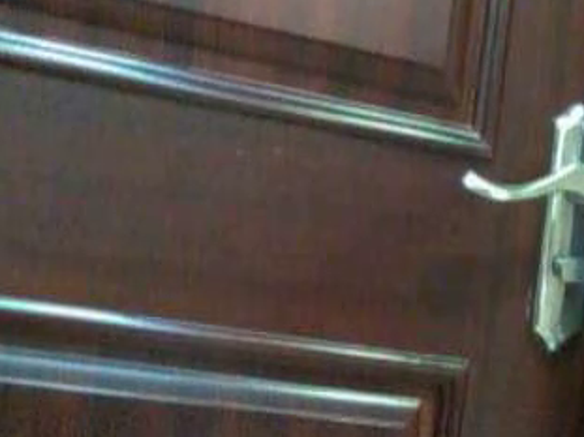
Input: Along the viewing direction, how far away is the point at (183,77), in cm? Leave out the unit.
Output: 44.5
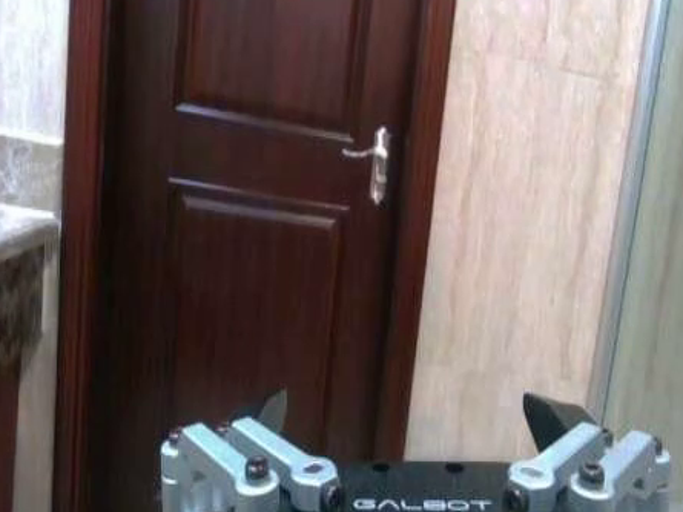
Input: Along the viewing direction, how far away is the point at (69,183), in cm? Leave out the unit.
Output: 108.2
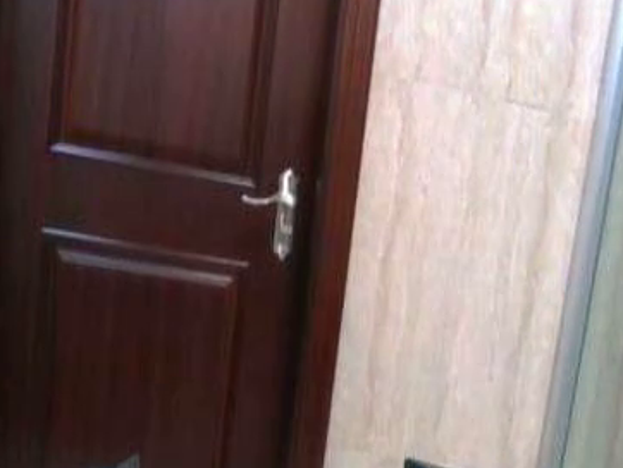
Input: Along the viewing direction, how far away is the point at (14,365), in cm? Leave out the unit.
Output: 109.0
